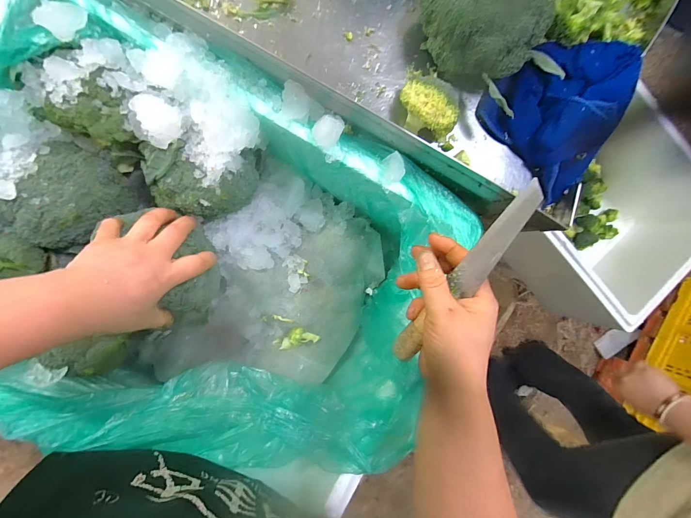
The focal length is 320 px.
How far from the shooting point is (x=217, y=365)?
337 mm

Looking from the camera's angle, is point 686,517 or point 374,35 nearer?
point 374,35

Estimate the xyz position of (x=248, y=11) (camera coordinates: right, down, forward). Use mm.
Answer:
(-99, -255, 330)

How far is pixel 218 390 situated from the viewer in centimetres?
32.3

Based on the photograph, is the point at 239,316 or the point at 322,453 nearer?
the point at 322,453

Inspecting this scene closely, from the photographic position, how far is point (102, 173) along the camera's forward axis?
37.1 centimetres

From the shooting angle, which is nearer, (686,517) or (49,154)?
(49,154)

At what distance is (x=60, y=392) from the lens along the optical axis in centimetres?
33.7

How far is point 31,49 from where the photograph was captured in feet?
1.01

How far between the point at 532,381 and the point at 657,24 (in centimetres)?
119.3

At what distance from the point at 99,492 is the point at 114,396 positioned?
14.5cm

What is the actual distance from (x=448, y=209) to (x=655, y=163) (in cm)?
124.3

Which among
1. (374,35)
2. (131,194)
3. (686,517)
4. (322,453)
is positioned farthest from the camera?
(686,517)

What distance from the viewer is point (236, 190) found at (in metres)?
0.40

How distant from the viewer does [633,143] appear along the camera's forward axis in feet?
4.01

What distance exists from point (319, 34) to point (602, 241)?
1116 millimetres

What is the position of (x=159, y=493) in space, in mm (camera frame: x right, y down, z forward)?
(-129, 163, 223)

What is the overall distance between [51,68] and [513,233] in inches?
17.61

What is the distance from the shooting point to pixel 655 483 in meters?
0.61

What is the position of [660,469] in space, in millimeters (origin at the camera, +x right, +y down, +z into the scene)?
(595, 398, 607)

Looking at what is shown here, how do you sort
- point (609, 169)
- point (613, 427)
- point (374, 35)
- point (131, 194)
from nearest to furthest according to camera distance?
point (374, 35), point (131, 194), point (613, 427), point (609, 169)

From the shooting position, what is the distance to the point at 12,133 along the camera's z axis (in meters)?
0.33

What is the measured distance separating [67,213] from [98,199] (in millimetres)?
33
